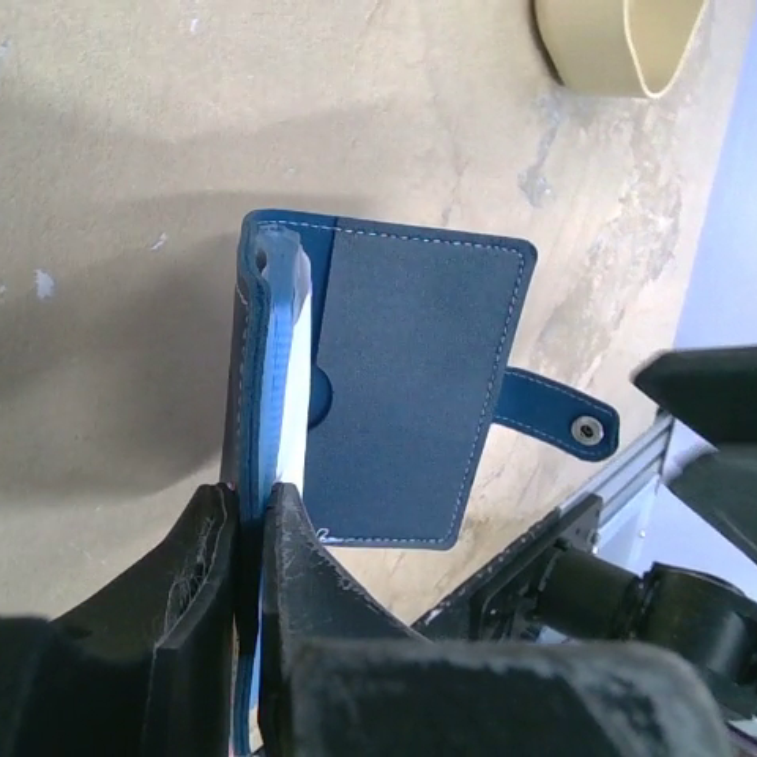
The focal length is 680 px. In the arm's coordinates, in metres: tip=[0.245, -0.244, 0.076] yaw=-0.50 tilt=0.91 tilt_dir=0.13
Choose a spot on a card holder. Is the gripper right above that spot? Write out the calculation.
Card holder: pixel (415, 287)
Spot straight below the gripper: (87, 413)
Offset right in the image ≈ 0.068 m
Offset up in the image ≈ 0.036 m
Image right, in the arm's axes = (cos(yaw), sin(yaw)) = (cos(-0.50), sin(-0.50)) = (0.878, -0.479)
Image up, in the arm's axes = (-sin(yaw), cos(yaw)) = (0.479, 0.878)
Move = offset right × image right + offset up × image up = 0.068 × (0.878, -0.479) + 0.036 × (0.479, 0.878) = (0.077, -0.001) m
Target = tip + move = (0.245, -0.244) + (0.077, -0.001) = (0.322, -0.245) m
Distance to move = √(0.077² + (-0.001)²) = 0.077 m
Lined up (within 0.02 m)? 0.077 ≥ 0.02, so no
